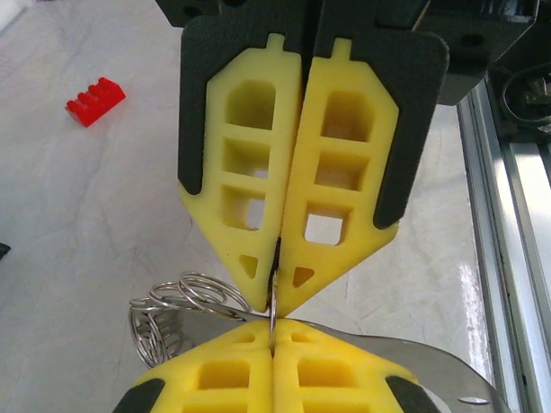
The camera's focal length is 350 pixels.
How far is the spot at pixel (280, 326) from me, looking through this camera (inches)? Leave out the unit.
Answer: 3.3
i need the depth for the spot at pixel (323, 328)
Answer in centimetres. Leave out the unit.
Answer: 25.1
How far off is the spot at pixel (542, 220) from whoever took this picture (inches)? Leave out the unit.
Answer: 10.7
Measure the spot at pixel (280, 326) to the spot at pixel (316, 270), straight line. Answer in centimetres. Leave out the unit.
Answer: 1.6
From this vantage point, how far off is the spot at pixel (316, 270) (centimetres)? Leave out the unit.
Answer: 8.3
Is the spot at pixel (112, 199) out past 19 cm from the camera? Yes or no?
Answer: yes
